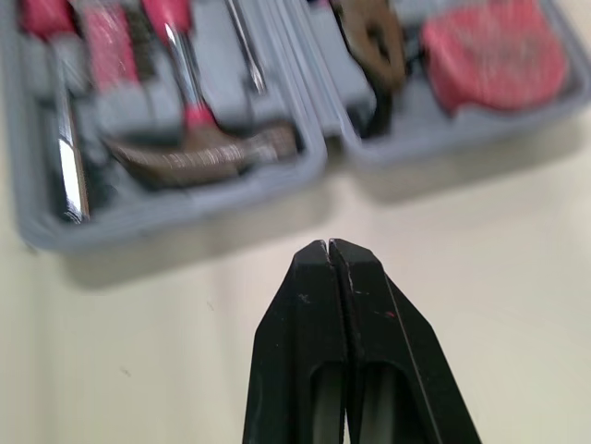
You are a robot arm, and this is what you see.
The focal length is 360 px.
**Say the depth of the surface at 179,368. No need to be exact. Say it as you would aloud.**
five inches

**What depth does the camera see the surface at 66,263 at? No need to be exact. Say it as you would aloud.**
six inches

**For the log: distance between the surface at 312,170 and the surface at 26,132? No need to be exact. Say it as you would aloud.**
five inches

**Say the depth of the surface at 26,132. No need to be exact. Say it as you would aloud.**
six inches

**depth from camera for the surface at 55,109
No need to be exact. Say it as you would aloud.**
six inches

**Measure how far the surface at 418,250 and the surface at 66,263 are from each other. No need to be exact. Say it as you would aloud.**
six inches

